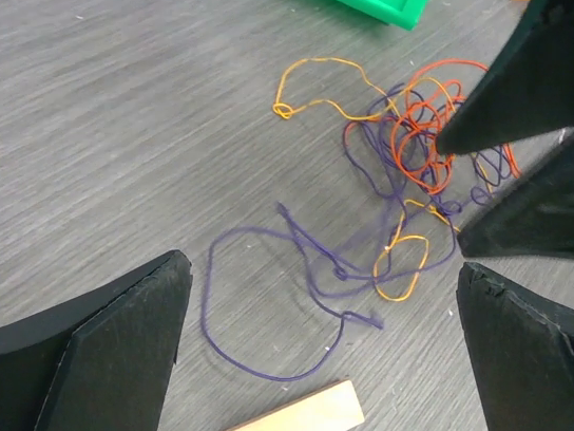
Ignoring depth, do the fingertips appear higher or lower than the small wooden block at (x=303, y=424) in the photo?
higher

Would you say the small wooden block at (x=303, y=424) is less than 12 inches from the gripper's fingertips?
yep

